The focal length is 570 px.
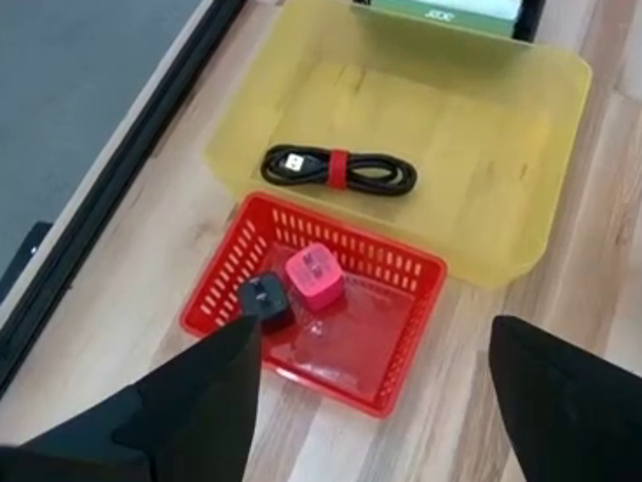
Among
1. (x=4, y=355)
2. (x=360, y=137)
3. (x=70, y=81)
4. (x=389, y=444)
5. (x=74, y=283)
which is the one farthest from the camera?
(x=70, y=81)

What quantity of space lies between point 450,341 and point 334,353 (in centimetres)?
8.7

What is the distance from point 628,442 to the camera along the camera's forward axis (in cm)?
6.5

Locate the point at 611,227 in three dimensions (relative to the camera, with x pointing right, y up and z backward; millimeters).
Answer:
(230, 10, -442)

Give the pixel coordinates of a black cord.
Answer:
[339, 170]

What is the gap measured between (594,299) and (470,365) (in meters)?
0.108

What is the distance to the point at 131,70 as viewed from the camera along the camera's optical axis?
1603mm

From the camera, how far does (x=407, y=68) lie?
0.514 meters

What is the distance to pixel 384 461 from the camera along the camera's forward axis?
386mm

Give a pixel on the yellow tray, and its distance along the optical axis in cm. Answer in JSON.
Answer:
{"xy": [499, 100], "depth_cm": 49.6}

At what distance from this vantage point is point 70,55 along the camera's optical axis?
1652 millimetres

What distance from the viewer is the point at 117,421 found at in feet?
0.213

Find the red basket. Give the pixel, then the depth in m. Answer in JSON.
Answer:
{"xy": [351, 240], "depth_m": 0.404}

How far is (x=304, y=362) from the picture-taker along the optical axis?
0.415m

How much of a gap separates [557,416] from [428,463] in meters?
0.330

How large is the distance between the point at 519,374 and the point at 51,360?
0.423 meters

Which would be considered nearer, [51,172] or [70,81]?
[51,172]

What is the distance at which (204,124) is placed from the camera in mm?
517

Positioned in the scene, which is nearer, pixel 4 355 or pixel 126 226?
pixel 4 355

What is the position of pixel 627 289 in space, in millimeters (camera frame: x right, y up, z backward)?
(231, -36, -421)

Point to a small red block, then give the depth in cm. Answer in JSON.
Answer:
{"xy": [316, 280], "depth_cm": 39.9}
